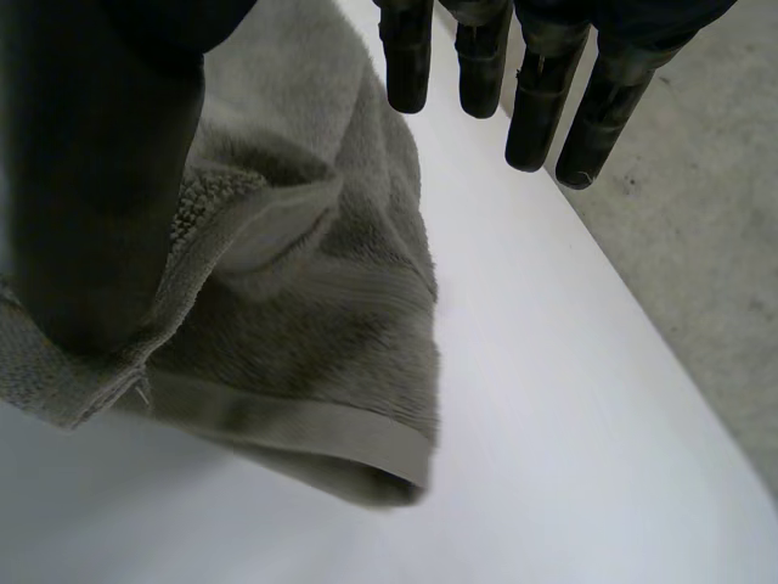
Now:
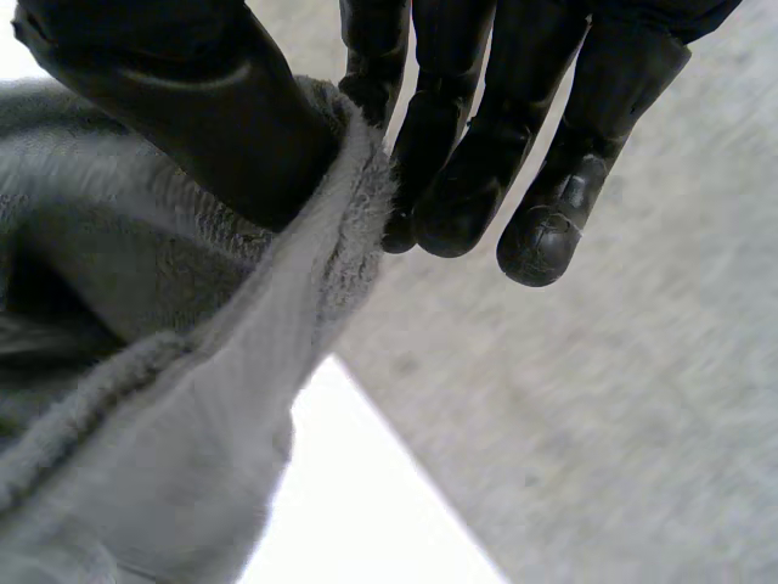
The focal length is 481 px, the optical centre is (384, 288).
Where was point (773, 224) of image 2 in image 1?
out of view
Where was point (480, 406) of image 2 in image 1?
[708, 228]
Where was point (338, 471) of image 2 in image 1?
[563, 268]
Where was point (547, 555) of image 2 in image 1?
[757, 378]
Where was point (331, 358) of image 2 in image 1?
[545, 175]
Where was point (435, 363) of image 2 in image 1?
[662, 181]
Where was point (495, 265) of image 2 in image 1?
[761, 66]
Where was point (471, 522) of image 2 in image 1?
[675, 340]
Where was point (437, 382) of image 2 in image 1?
[660, 201]
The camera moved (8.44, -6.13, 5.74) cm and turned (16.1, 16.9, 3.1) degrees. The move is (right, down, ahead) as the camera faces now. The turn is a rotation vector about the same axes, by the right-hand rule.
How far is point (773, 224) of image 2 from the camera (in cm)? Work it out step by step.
In image 1: out of view, so can't triangulate
Depth by eye ≈ 49.3 cm
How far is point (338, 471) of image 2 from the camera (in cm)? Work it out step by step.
In image 1: (563, 268)
Lens distortion: small
Corrected for the turn = (563, 268) rotated by (-16.1, -16.9, -3.1) degrees = (418, 398)
Shift in x = 418 − 338 = 80 px
Pixels from centre = 418 − 384 = 34 px
Depth = (focal length × move right − pixels from centre × move ahead) ÷ shift = (481 × 8.44 − 34 × 5.74) ÷ 80 = (4059.64 − 195.16) ÷ 80 = 3864.48 ÷ 80 = 48.3 cm
